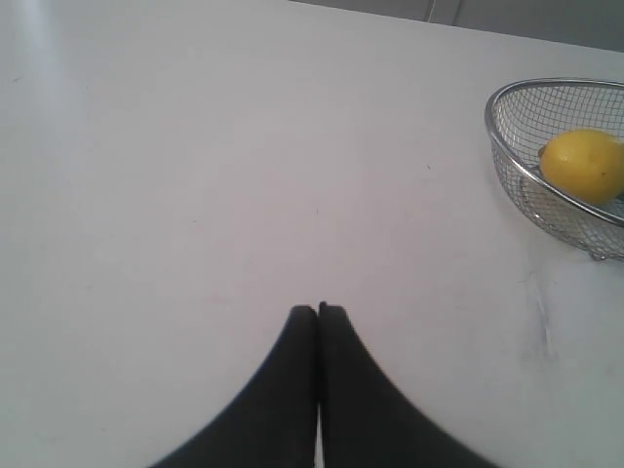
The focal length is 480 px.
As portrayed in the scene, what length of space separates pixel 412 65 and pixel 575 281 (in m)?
0.336

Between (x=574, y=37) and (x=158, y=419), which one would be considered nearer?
(x=158, y=419)

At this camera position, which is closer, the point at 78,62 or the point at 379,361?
the point at 379,361

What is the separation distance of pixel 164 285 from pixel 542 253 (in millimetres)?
269

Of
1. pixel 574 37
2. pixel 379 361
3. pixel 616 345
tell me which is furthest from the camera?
pixel 574 37

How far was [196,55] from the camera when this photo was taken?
52.9cm

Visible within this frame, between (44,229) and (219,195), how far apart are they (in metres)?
0.115

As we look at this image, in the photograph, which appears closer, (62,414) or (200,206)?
(62,414)

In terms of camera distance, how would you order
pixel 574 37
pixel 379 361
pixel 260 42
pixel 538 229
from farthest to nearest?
1. pixel 574 37
2. pixel 260 42
3. pixel 538 229
4. pixel 379 361

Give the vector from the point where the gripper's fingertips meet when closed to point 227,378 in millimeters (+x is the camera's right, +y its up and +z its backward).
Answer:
(-45, -55, -131)

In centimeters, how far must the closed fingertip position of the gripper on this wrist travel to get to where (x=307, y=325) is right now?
1.7

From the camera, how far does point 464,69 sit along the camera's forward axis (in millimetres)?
597

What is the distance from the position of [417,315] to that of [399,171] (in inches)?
5.92

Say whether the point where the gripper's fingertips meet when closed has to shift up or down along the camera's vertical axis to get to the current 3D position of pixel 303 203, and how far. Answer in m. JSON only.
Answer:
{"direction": "up", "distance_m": 0.039}

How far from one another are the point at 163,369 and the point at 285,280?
89mm

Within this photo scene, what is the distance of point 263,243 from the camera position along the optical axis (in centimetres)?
32.5

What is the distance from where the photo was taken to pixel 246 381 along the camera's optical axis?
0.251m

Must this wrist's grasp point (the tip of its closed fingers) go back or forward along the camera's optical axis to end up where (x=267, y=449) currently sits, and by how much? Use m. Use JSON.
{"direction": "back", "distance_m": 0.057}

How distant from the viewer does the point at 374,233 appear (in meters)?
0.348

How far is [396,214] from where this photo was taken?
36.8 centimetres

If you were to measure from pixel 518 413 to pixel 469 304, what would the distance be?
71 millimetres

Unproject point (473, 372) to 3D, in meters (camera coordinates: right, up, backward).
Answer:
(0.092, -0.091, -0.274)

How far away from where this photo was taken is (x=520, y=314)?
0.311 meters

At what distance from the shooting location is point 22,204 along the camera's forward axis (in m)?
0.323

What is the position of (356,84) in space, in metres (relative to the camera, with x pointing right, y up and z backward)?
(0.049, 0.140, -0.524)

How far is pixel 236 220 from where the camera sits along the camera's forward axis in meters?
0.338

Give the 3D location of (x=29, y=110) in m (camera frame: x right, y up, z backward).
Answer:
(-0.233, 0.084, -0.402)
